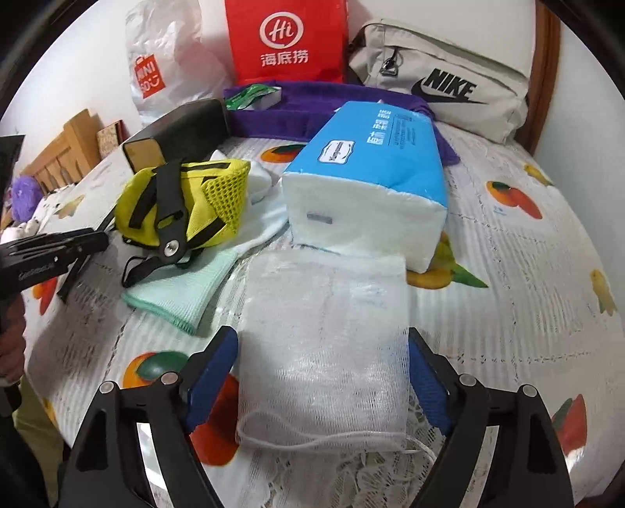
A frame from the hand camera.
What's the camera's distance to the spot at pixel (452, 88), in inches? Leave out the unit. 10.8
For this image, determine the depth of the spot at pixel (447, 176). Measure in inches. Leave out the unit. 8.3
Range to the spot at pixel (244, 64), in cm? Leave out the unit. 35.0
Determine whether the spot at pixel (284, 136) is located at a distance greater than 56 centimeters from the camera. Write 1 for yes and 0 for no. 0
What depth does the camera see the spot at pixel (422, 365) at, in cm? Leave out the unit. 8.3
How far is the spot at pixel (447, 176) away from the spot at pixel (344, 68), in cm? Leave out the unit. 33.5
